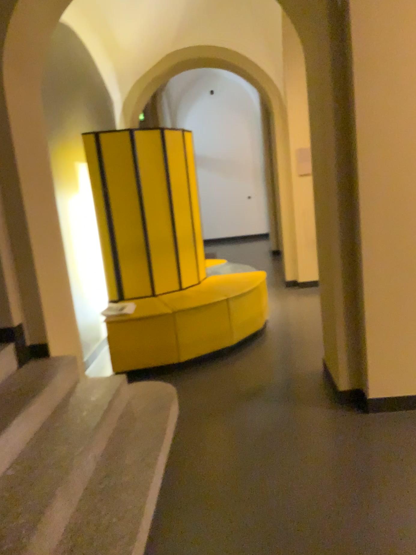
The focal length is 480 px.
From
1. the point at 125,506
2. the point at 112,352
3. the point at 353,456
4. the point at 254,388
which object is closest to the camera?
the point at 125,506

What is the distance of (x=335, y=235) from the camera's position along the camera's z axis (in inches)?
111

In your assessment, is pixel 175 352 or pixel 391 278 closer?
pixel 391 278

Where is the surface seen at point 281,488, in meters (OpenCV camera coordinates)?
(0.34, 0.98, 2.28)

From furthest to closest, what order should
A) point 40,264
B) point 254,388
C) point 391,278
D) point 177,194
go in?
point 177,194 → point 254,388 → point 40,264 → point 391,278

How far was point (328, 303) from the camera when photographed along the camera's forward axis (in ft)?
9.87

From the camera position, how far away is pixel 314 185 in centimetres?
299

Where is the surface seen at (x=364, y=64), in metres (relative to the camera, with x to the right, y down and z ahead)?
(0.81, -1.10, 2.50)

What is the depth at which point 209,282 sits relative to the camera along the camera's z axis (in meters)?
4.38

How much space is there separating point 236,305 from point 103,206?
140 cm

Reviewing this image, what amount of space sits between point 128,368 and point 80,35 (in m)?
3.00

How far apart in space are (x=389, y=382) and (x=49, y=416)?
1913mm

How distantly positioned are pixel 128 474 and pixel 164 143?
9.56 feet

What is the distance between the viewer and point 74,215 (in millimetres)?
4208

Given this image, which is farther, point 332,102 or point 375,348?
point 375,348

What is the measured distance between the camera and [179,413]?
123 inches

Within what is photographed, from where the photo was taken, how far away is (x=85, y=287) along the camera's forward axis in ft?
13.7

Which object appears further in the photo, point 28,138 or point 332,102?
point 28,138

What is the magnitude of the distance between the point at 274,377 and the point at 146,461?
142cm

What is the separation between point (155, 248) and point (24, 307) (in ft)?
5.01

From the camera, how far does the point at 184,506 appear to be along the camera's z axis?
2.22m

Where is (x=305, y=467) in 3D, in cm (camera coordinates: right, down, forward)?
(49, 94, 241)

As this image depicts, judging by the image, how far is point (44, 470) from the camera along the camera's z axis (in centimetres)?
208
